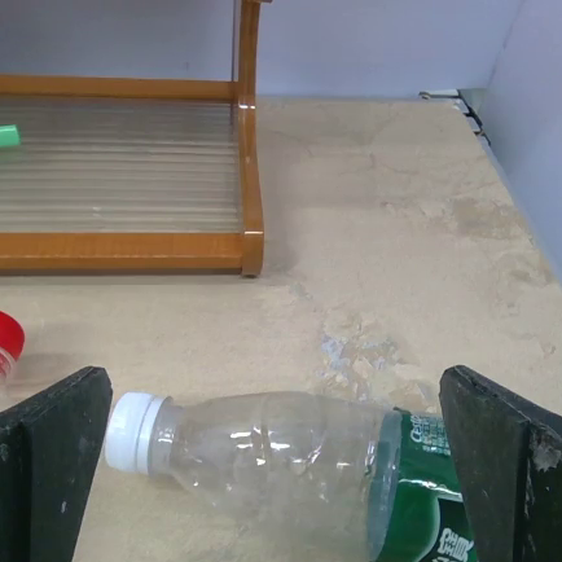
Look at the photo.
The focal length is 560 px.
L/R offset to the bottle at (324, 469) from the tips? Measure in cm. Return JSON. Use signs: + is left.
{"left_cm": -1.7}

